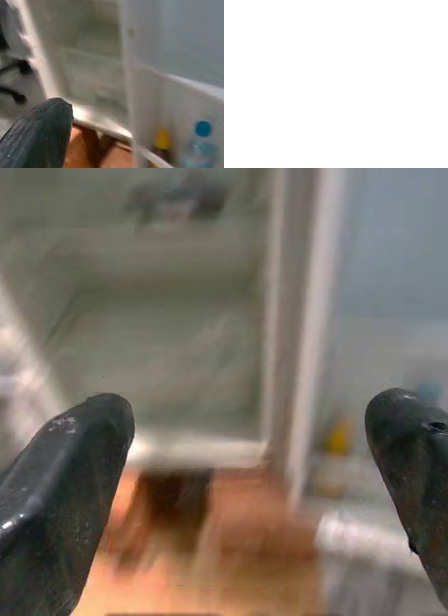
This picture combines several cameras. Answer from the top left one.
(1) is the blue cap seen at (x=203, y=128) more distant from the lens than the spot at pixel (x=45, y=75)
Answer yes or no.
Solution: no
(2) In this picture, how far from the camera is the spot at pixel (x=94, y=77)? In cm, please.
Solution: It's 86.2 centimeters away.
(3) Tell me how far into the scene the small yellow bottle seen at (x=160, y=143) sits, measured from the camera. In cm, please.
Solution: Approximately 55.1 centimeters.
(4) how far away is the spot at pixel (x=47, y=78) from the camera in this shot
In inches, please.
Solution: Its depth is about 35.2 inches.
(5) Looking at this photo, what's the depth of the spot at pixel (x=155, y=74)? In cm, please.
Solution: Maybe 43.6 centimeters.
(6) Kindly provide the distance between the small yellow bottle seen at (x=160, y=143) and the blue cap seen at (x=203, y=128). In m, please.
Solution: Around 0.129 meters, point to point.
